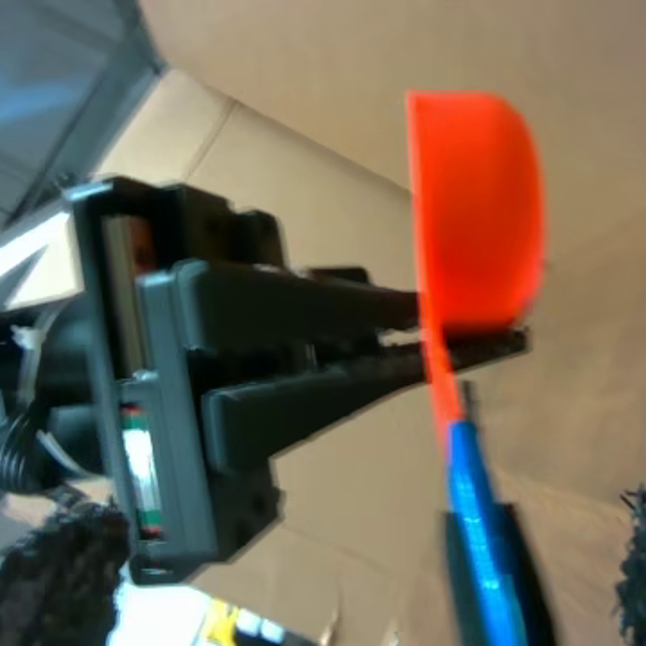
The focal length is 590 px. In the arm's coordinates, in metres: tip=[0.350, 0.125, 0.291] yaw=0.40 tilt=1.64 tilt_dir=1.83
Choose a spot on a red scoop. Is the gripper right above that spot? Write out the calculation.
Red scoop: pixel (478, 198)
Spot straight below the gripper: right of the picture
Gap right in the picture: about 0.053 m (measured in the arm's xy plane; from this camera angle, the point appears left of the landing spot)
Gap up in the picture: about 0.047 m
Picture right, in the arm's axes = (cos(yaw), sin(yaw)) = (cos(0.40), sin(0.40)) = (0.921, 0.389)
Picture up, in the arm's axes = (-sin(yaw), cos(yaw)) = (-0.389, 0.921)
Move = gap right * picture right + gap up * picture up = 0.053 * (0.921, 0.389) + 0.047 * (-0.389, 0.921) = (0.031, 0.064) m
New position = tip + move = (0.350, 0.125) + (0.031, 0.064) = (0.381, 0.189) m
Length of the move = sqrt(0.031^2 + 0.064^2) = 0.071 m
Lined up (within 0.02 m)? 0.071 >= 0.02, so no
